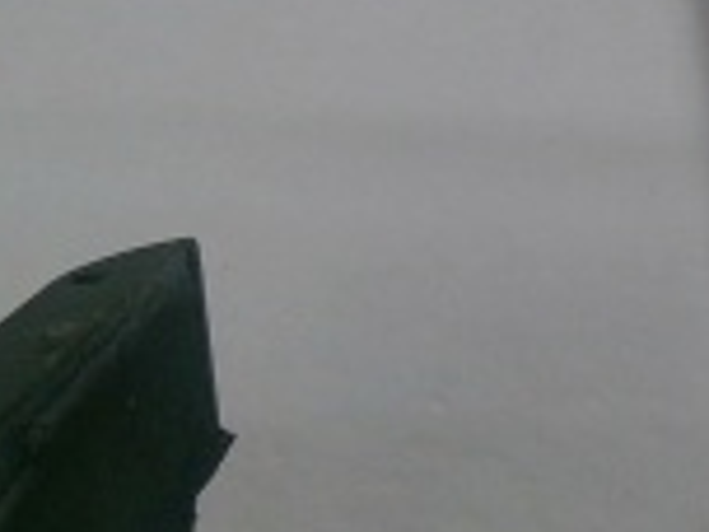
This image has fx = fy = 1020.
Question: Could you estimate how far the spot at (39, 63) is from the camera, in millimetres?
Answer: Approximately 197 mm

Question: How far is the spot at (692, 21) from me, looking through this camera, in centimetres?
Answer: Approximately 19.4 cm

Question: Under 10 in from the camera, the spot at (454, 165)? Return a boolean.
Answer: True

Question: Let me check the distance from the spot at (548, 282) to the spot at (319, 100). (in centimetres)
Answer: Approximately 5.5 cm

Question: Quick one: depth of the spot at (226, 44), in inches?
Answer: Approximately 7.8 in

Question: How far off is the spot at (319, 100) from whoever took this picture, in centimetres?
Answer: Approximately 18.8 cm

